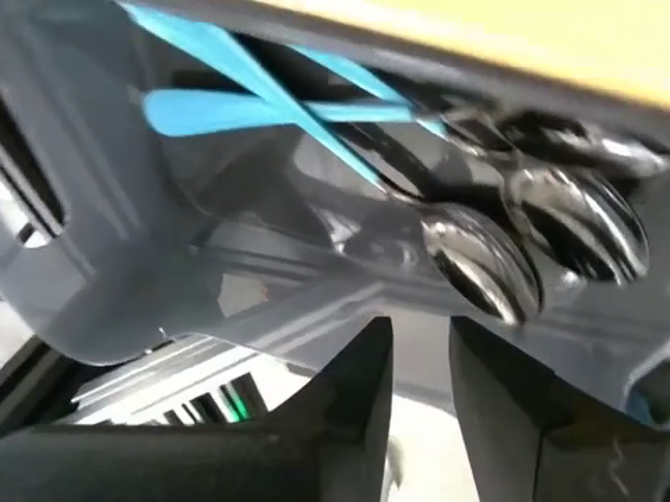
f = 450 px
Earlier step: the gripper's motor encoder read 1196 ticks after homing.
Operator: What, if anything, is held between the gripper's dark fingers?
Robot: nothing
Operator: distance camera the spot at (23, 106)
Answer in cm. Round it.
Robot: 16cm.
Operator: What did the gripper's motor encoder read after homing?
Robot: The motor encoder read 1196 ticks after homing.
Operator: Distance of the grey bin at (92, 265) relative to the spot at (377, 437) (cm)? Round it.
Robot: 17cm.
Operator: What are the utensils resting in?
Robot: a grey plastic container
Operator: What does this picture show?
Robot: A gripper's dark fingers are in front of a grey plastic container holding several metal spoons with light blue handles.
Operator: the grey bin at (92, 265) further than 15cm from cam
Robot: Yes.
